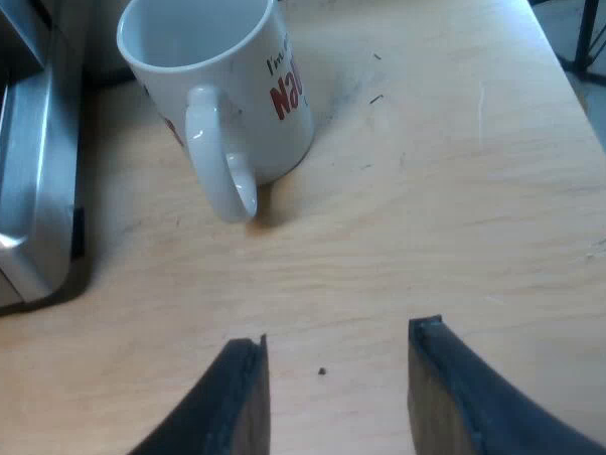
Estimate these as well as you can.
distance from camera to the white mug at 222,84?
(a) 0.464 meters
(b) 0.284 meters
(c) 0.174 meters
(b) 0.284 meters
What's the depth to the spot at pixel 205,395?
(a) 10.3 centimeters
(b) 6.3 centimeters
(a) 10.3 centimeters
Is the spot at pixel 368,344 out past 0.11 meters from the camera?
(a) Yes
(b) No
(a) Yes
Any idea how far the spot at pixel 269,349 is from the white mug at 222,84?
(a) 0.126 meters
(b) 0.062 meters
(a) 0.126 meters
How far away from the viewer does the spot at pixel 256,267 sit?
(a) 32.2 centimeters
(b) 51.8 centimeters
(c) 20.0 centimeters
(a) 32.2 centimeters
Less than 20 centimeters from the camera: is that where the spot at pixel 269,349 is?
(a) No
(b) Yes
(a) No
